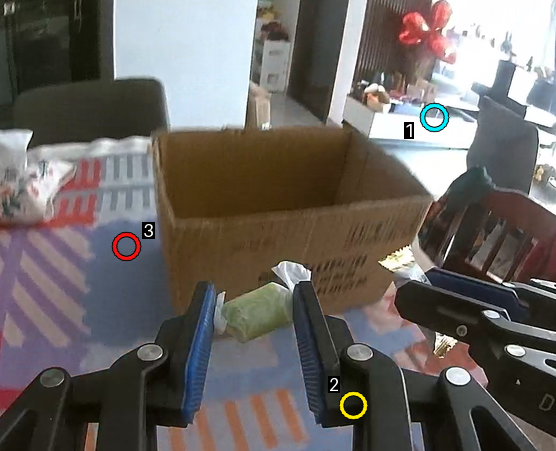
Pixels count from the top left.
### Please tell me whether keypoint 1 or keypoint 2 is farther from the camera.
I think keypoint 1.

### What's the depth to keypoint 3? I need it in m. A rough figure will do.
Looks like 0.38 metres.

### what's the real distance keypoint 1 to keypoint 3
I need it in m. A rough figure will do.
They're about 2.69 metres apart.

